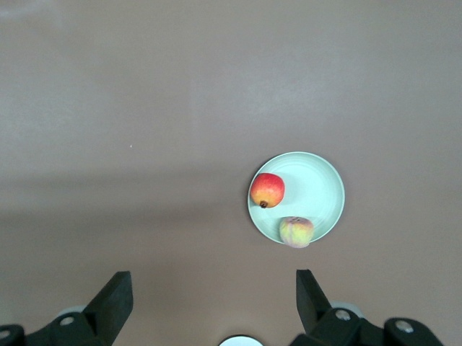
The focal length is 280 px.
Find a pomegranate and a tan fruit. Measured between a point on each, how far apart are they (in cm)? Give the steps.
Pomegranate: pixel (267, 189), depth ≈ 57.9 cm
Tan fruit: pixel (296, 231), depth ≈ 61.0 cm
Offset in the image plane ≈ 11.5 cm
Depth offset = 61.0 - 57.9 = 3.1 cm
Total distance = √(offset in the image plane² + depth offset²) = √(11.5² + 3.1²) = 11.9 cm
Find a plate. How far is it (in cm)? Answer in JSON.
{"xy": [317, 188], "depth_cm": 65.7}
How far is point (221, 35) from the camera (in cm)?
61.3
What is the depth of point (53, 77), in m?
0.637
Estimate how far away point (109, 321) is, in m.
0.122
